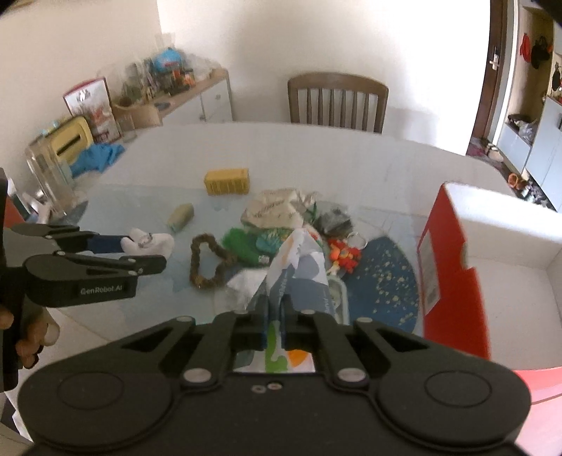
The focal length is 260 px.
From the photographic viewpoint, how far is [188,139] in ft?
2.00

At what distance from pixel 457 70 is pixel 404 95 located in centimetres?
32.3

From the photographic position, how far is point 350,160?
482 mm

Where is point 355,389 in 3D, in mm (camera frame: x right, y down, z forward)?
(19, 35, 52)

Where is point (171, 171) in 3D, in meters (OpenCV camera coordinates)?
(-0.217, -0.142, 0.502)

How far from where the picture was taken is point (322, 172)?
0.46 m

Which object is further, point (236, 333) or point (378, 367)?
point (236, 333)

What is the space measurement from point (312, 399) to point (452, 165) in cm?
60.5

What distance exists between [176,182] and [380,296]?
1.333 ft

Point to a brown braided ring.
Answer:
(207, 263)

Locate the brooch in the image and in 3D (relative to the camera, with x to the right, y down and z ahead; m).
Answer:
(149, 242), at (-0.123, 0.003, 0.233)

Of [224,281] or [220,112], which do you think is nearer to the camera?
[224,281]

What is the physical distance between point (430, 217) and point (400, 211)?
99mm

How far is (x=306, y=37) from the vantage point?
918mm

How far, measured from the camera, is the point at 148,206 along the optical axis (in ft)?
1.40

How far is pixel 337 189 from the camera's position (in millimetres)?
417

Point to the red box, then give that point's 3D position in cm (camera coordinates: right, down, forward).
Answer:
(453, 274), at (16.2, 3.2, 19.7)

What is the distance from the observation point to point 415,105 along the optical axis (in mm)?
1015

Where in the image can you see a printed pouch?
(299, 267)

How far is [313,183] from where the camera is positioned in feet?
1.42

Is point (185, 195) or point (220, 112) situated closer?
point (185, 195)
